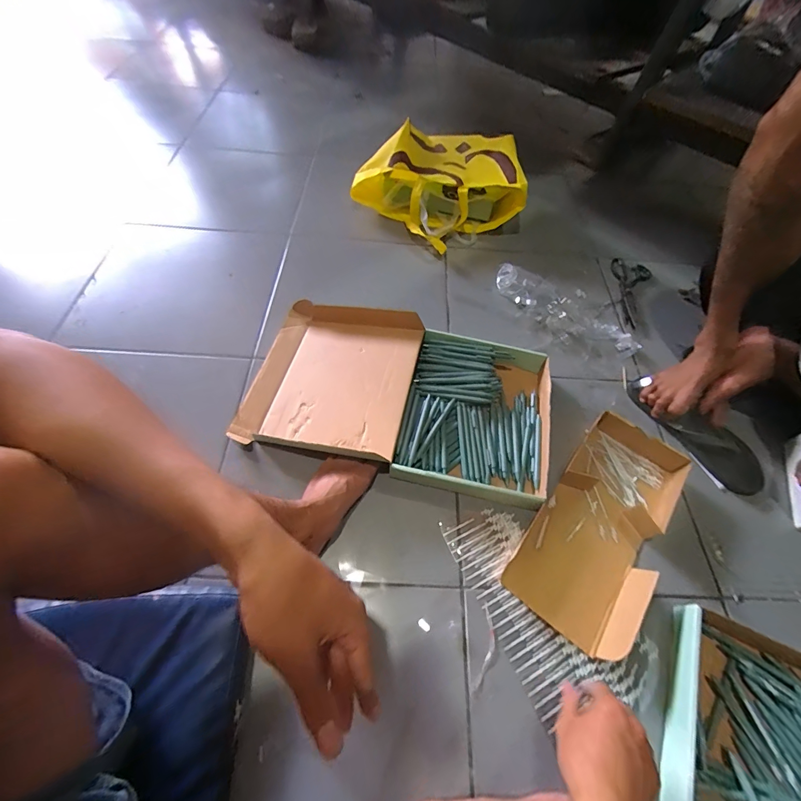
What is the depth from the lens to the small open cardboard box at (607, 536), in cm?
61.9
